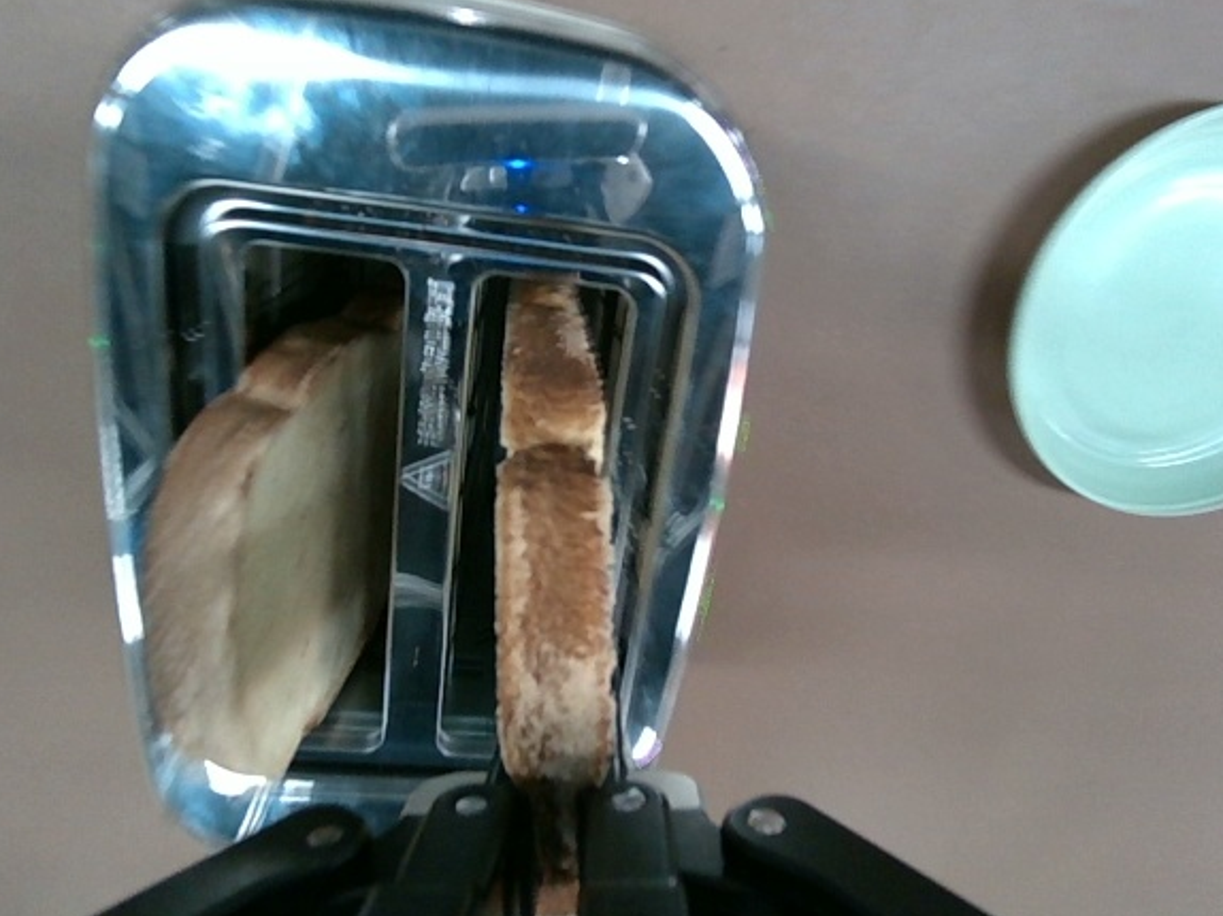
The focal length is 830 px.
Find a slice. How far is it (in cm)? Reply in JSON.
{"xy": [269, 518], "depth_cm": 17.9}
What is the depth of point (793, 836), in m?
0.106
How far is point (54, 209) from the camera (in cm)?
34.0
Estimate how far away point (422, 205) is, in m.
0.179
